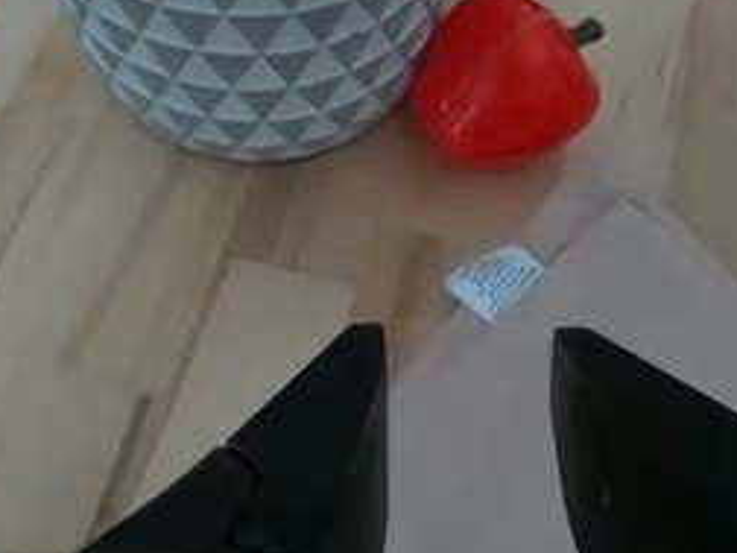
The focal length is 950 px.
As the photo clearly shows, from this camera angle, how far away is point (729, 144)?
0.339 m

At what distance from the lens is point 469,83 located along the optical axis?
29.9 centimetres

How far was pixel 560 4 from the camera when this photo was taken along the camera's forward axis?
1.178 feet

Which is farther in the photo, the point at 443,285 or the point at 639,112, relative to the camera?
the point at 639,112

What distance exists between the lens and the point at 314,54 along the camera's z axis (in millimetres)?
268

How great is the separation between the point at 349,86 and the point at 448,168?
0.056 m

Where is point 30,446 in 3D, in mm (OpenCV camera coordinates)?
(-101, 50, 290)

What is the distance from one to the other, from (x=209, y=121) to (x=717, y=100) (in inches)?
7.36

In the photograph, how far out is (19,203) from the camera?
1.048 ft

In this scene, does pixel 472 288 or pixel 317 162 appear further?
pixel 317 162

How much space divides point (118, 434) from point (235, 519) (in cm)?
23.9

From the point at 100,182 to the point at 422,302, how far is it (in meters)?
0.117

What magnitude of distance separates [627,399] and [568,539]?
0.207 metres

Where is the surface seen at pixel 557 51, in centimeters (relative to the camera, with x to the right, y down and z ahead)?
(6.0, -7.2, 29.7)

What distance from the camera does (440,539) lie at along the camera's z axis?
277mm

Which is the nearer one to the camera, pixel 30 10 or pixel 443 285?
pixel 443 285

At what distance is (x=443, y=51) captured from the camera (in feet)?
1.006

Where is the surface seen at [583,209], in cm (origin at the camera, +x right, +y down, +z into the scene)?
(6.9, -2.2, 30.3)

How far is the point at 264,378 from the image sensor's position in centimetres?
30.0

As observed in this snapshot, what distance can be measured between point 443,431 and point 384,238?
6.9cm

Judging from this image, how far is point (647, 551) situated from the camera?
0.079 meters
